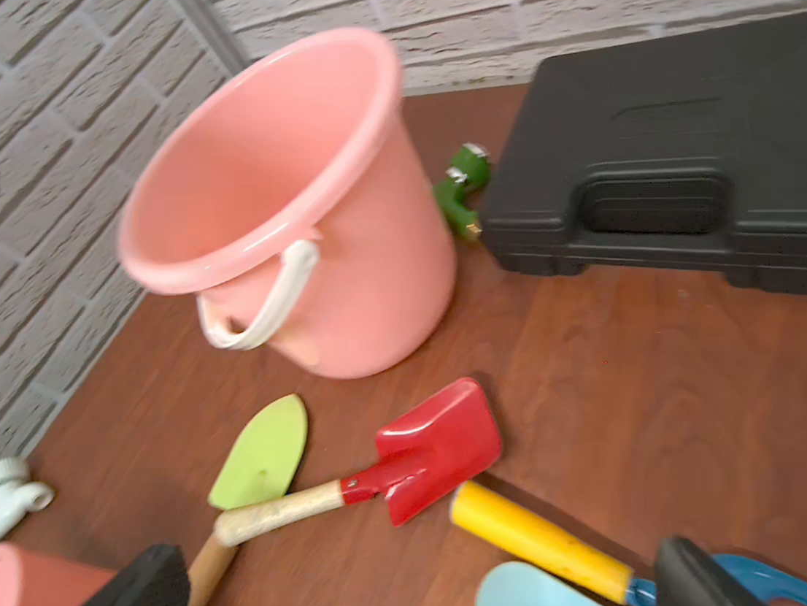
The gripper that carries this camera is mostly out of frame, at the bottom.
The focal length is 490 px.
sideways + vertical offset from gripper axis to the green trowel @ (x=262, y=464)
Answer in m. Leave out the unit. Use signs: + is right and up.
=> (-0.139, -0.217)
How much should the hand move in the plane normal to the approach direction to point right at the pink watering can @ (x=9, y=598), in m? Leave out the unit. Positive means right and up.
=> (-0.240, -0.184)
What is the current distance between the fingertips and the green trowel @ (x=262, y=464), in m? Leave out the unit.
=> 0.357
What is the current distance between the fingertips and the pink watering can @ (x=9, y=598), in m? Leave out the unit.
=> 0.323
